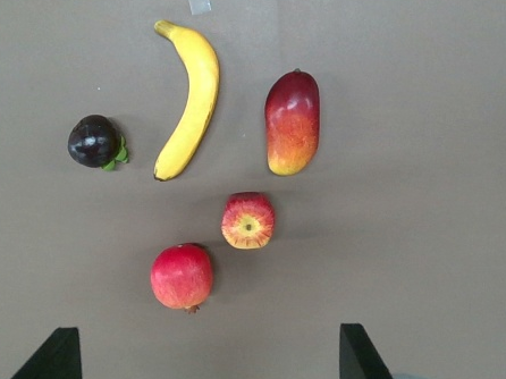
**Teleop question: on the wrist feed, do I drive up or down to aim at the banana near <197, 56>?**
up

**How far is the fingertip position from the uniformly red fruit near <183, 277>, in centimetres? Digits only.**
37.1

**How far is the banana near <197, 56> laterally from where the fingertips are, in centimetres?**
4.0 left

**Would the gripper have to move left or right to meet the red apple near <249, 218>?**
right

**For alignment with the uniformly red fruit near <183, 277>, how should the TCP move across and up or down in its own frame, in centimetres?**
5.9 left, 9.8 down

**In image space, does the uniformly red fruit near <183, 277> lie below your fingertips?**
no

